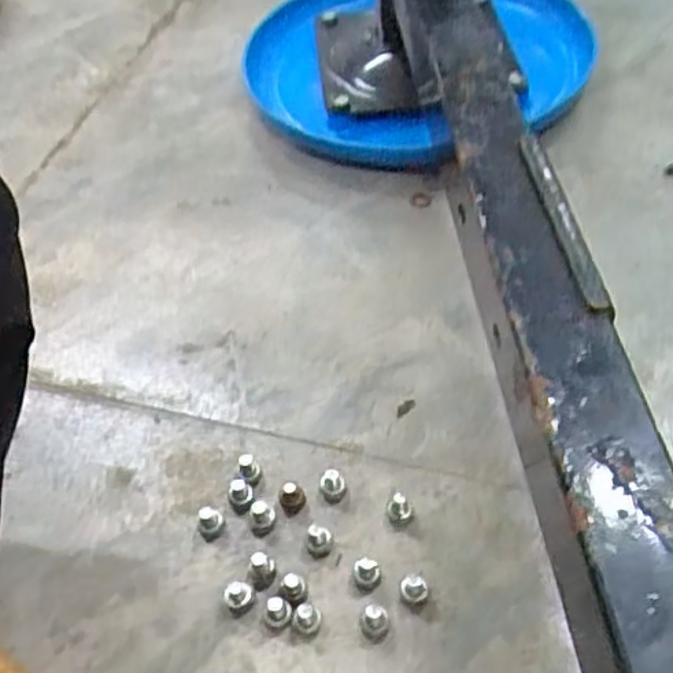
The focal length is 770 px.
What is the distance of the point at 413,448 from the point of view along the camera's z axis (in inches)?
17.26

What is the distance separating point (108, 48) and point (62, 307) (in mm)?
369

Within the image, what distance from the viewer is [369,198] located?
0.588m

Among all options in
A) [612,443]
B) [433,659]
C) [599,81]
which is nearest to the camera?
[612,443]

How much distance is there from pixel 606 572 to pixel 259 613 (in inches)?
7.64

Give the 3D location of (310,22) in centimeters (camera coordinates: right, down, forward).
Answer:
(-2.5, -30.5, 74.6)

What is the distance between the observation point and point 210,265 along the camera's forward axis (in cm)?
55.0

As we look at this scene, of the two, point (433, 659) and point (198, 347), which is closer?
point (433, 659)

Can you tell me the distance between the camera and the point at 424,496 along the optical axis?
16.50 inches

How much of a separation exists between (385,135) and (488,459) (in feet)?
0.928

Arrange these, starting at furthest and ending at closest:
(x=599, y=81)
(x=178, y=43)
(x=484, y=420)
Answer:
1. (x=178, y=43)
2. (x=599, y=81)
3. (x=484, y=420)

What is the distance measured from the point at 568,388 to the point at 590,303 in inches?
1.87

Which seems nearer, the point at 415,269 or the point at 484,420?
the point at 484,420

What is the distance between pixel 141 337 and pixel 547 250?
11.10 inches

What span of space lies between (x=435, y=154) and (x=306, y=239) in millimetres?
112

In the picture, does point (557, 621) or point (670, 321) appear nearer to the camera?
point (557, 621)

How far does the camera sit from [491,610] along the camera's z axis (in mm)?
379

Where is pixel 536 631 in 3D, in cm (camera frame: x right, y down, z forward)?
(9.6, 14.1, 37.1)

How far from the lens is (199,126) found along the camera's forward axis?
2.158ft

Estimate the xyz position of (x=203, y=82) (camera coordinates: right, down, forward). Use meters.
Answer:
(-0.121, -0.230, 0.698)

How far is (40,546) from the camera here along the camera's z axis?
0.421 metres

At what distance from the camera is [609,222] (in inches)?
21.63

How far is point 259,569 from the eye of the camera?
388 mm
